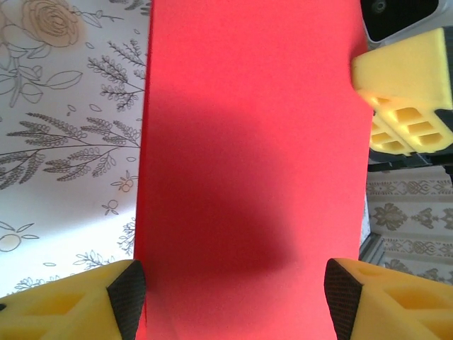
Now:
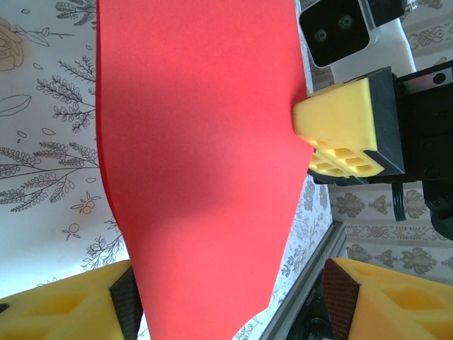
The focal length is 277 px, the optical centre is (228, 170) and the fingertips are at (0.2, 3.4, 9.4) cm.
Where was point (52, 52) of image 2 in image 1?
[104, 33]
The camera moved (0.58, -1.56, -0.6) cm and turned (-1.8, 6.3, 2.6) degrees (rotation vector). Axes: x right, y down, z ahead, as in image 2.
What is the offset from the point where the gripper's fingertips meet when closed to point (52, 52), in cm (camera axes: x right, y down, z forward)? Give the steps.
In image 1: (104, 33)
Lens distortion: small
Corrected for the turn = (104, 33) rotated by (1.8, -6.3, -2.6) degrees = (56, 20)
Disparity in y = 20 - 52 = -32 px
Pixels from centre = 20 - 170 = -150 px
Depth = (focal length · move down - pixels from centre · move ahead) / disparity = (277 · (-1.56) - (-150) · (-0.6)) / (-32) = (-432.12 - 90) / (-32) = -522.12 / (-32) = 16.3 cm
Right of the camera ≈ -10.5 cm
Down from the camera ≈ -7.0 cm
From the fingertips = (right, down, depth) - fingertips = (-10.5, -7.0, 16.3) - (0.2, 3.4, 9.4) = (-10.7, -10.4, 6.9) cm
Between the fingers? no
